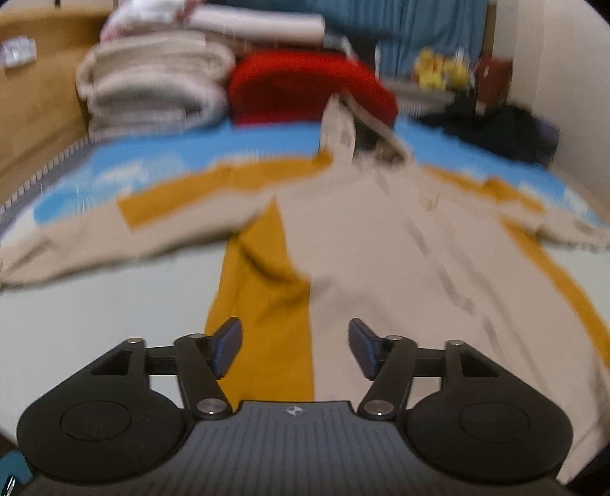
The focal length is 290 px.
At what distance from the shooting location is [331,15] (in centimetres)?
79.7

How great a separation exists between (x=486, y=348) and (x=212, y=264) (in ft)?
1.19

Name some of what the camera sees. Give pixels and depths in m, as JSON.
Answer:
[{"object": "large beige jacket", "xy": [381, 248], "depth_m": 0.407}]

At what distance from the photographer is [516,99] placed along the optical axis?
3.783 feet

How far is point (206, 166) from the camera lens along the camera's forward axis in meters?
0.62

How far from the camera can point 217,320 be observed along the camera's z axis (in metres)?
0.29

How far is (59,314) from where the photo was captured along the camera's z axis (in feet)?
0.92

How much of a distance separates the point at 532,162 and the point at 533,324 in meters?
1.04

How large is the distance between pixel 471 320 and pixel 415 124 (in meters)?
1.06

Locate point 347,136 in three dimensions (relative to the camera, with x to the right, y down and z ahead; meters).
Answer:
(0.122, -0.300, 0.674)

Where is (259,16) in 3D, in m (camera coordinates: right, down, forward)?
(-0.140, -0.835, 0.730)

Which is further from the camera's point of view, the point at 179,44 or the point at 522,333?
the point at 179,44

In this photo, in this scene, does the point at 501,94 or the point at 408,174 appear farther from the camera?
the point at 501,94

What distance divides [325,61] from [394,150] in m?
0.43

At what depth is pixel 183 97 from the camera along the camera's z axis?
2.459 feet

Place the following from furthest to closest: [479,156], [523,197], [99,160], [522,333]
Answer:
[479,156]
[99,160]
[523,197]
[522,333]

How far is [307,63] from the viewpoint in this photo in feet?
2.44

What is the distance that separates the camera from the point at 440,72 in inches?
49.08
